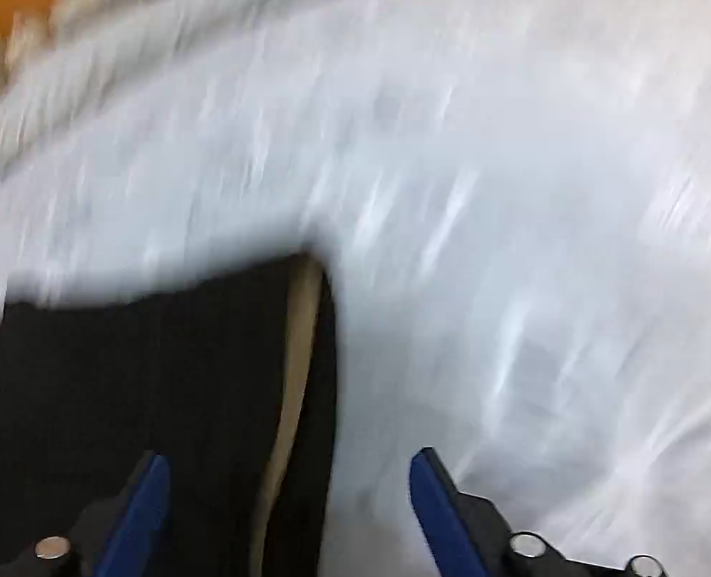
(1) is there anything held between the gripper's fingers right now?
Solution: no, the fingers look open and nothing seems to be gripped between them.
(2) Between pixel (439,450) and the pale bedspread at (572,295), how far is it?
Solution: Straight line: 0.098 m.
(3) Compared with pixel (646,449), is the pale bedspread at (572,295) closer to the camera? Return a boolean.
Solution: false
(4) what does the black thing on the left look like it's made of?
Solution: it looks like some kind of fabric.
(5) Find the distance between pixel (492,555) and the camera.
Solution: Depth: 0.071 m.
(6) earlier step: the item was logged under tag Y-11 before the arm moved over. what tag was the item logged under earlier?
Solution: it was logged under tag Y-11.
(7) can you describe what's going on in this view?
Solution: the camera looks down over a pale, crinkled surface that's blurred, as if the camera is moving. a dark item with a tan stripe lies on the left, and two blue-and-black gripper fingers poke in along the bottom.
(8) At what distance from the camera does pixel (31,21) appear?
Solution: About 1.520 m from the camera.
